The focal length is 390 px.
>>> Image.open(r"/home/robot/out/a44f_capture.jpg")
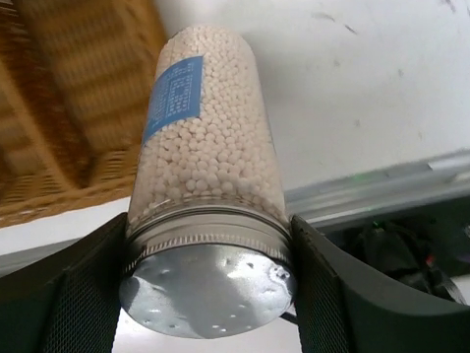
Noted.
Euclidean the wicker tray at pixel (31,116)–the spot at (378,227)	311 millimeters
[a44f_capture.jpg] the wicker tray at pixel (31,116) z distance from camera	260 millimeters
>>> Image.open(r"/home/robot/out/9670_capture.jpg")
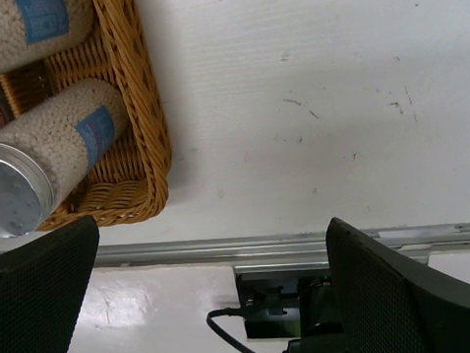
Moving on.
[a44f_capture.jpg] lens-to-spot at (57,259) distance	97 millimeters
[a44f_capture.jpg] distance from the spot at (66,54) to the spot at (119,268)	225 millimeters
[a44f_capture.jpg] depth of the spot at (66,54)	290 millimeters
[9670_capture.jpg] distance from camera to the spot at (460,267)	396 millimeters
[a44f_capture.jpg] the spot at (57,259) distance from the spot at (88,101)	237 millimeters
